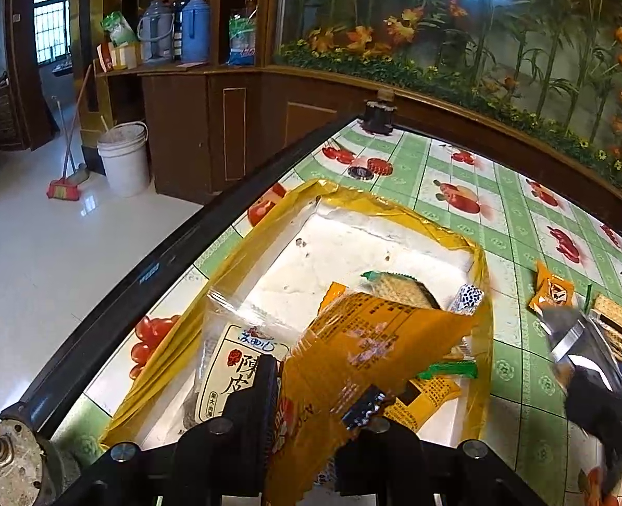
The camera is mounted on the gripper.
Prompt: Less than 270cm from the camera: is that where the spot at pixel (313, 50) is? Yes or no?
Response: yes

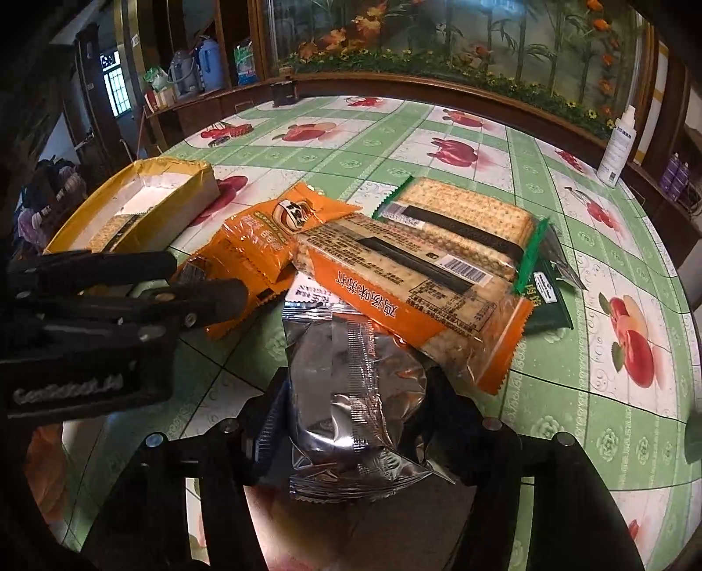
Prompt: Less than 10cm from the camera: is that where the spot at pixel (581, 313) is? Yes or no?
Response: no

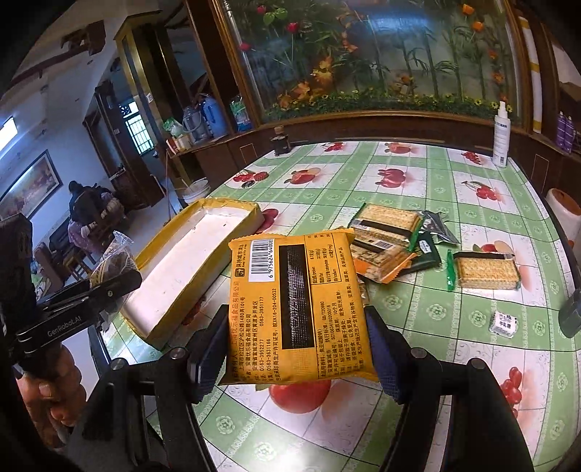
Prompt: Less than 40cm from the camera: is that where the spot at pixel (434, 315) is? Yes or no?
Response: yes

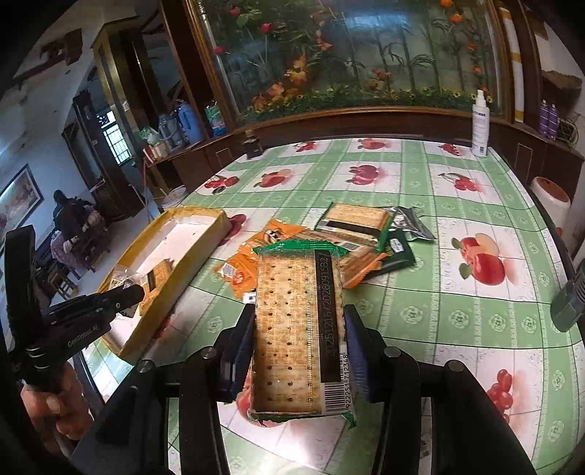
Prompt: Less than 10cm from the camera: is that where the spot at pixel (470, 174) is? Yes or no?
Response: no

